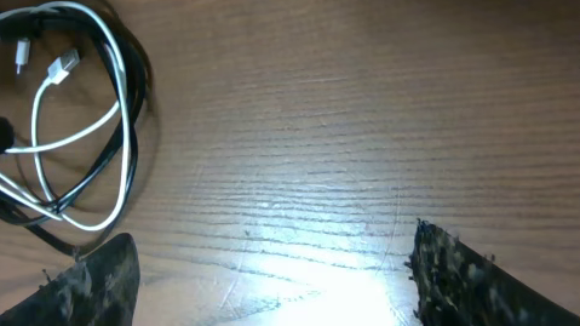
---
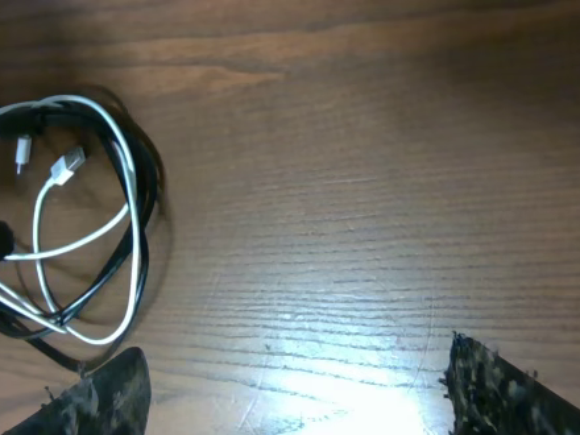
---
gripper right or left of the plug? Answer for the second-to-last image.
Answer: Right
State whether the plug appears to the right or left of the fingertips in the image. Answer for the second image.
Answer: Left
